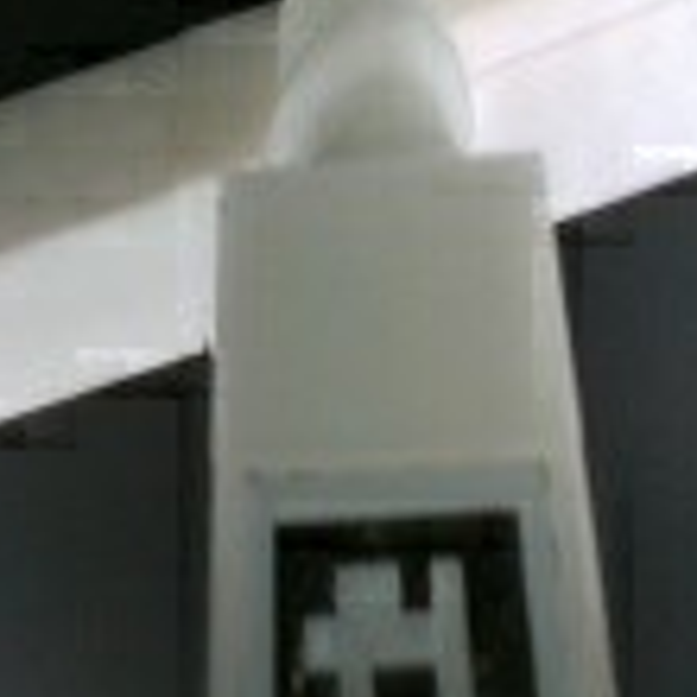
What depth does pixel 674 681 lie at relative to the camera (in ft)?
0.897

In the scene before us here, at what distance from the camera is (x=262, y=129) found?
0.172m

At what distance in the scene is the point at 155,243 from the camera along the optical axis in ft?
0.563

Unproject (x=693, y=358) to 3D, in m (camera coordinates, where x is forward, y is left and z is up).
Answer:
(0.230, -0.079, -0.001)

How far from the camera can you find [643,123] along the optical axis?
6.66 inches

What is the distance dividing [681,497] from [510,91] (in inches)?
4.23

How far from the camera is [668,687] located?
27.4cm

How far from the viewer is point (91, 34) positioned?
189mm

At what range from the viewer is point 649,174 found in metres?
0.173

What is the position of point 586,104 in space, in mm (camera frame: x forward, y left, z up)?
(167, -40, 23)

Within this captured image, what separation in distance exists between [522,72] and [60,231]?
3.15 inches

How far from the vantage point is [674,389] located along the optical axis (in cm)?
23.3

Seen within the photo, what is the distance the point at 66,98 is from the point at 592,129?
0.318 feet

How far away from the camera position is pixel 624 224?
214 millimetres

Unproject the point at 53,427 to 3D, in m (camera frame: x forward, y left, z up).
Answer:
(0.227, 0.067, -0.010)

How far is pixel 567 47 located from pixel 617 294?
66 mm
